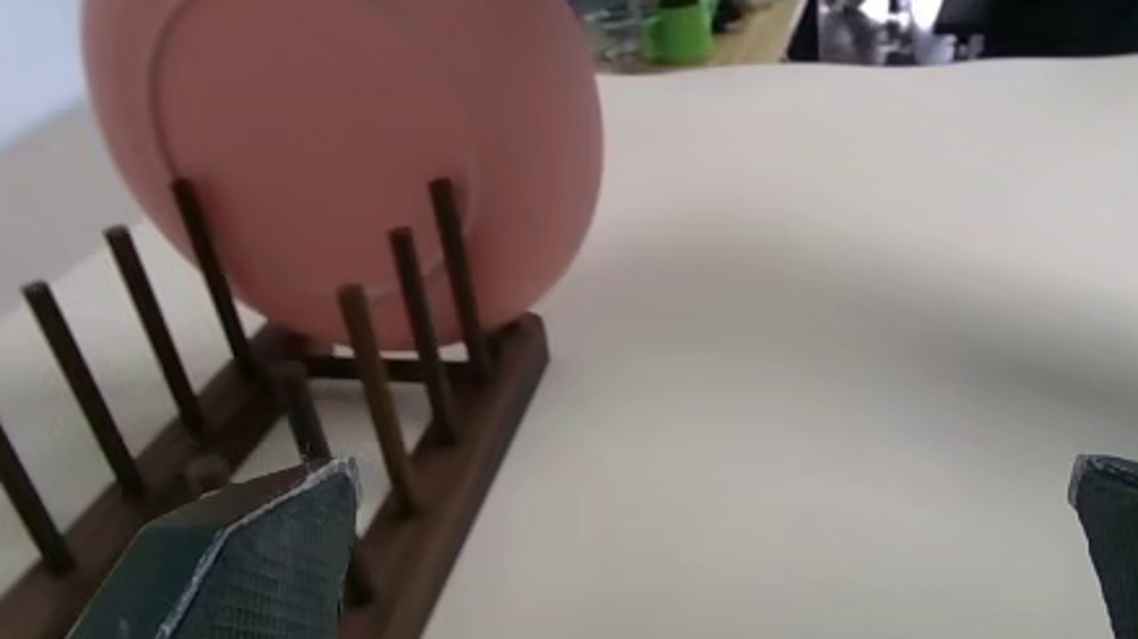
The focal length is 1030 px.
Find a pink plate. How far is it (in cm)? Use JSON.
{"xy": [318, 76], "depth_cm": 32.8}
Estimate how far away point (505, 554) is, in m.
0.330
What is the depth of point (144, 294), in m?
0.365
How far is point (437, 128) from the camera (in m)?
0.331
